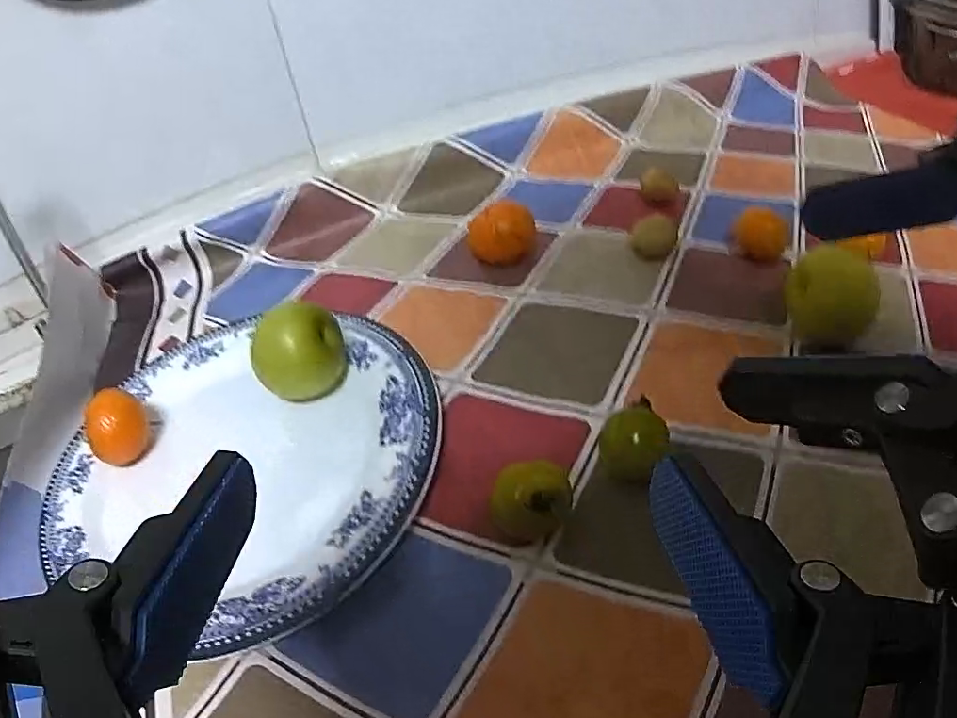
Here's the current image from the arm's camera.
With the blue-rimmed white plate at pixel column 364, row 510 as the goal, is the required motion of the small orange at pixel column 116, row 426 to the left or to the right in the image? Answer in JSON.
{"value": "right"}
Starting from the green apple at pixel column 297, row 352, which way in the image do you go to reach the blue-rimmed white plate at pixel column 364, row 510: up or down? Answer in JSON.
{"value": "down"}
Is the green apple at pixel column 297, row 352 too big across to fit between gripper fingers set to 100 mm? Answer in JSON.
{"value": false}
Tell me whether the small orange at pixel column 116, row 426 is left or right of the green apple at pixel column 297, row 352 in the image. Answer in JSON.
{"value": "left"}
